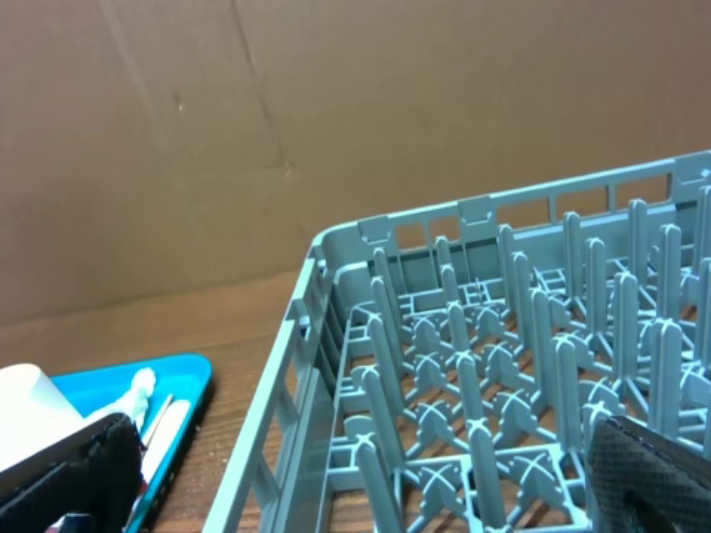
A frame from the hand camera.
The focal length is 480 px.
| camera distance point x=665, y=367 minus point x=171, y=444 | -12 cm |
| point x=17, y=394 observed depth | 36 cm |
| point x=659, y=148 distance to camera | 55 cm |
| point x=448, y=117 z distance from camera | 55 cm |
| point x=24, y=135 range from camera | 60 cm |
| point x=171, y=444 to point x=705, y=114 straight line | 64 cm |
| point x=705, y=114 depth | 53 cm |
